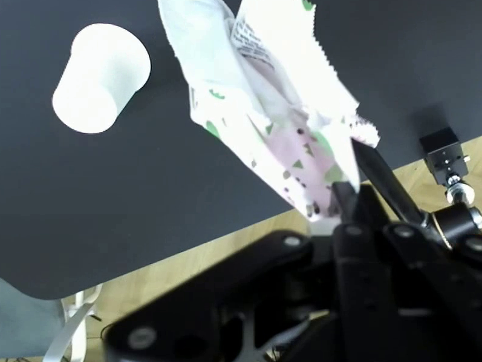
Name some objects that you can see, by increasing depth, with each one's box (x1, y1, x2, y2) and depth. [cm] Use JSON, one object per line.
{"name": "white cup", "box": [52, 24, 151, 134], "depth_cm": 47.1}
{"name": "black clamp mount", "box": [420, 127, 475, 205], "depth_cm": 59.5}

